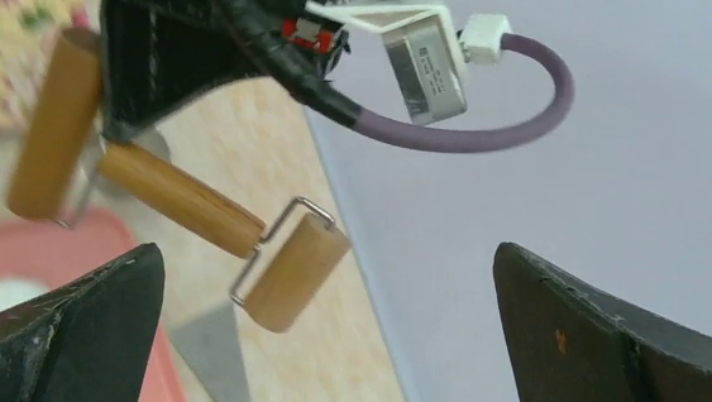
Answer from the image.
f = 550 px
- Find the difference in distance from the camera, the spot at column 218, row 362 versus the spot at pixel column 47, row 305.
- Around 414 mm, I think.
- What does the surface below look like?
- It is a pale beige surface with a faint mottled pattern.
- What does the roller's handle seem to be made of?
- The handle seems to be made of wood.
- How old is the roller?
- Can't tell from the photo.
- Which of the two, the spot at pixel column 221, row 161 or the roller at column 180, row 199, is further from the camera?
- It's the spot at pixel column 221, row 161.
